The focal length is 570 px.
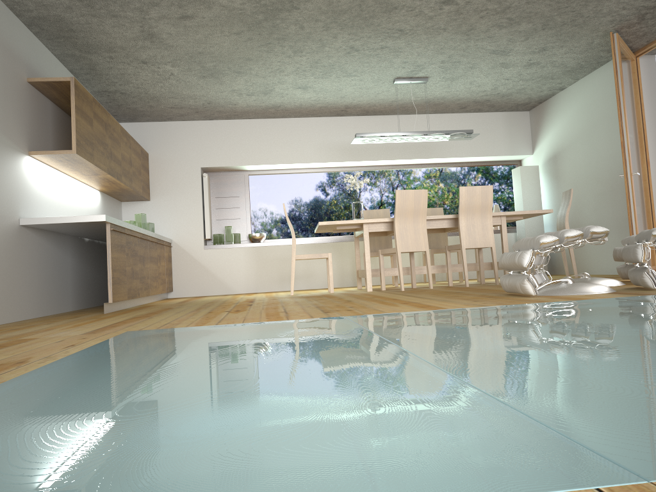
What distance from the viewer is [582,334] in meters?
1.79

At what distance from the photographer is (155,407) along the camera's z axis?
3.65 feet

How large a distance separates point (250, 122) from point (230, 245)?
175cm

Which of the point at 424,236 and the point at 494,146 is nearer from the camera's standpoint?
the point at 424,236

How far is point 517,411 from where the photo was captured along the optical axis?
92 centimetres

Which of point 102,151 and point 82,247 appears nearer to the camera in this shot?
point 102,151

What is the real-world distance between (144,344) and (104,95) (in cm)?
526

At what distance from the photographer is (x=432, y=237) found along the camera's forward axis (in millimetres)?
7626

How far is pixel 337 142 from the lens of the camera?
816 centimetres

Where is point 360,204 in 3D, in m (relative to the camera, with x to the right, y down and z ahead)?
(0.37, -0.28, 6.47)

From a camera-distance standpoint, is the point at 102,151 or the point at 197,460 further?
the point at 102,151

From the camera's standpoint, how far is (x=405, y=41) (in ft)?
18.3

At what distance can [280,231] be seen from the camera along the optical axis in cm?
840

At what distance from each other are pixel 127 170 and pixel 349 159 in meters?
3.10

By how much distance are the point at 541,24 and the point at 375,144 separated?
322 cm

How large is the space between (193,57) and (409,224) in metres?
2.75

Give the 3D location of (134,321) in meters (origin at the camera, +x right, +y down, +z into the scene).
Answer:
(-1.20, 0.58, 3.54)

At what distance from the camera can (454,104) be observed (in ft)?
25.9

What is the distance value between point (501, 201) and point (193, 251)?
4.70m

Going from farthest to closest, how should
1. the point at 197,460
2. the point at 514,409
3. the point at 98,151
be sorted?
the point at 98,151 → the point at 514,409 → the point at 197,460

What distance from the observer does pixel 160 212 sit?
781cm

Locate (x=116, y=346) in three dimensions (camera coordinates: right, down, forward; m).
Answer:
(-0.82, 0.46, 2.20)

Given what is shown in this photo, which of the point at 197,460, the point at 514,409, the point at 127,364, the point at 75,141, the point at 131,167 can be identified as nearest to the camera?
the point at 197,460
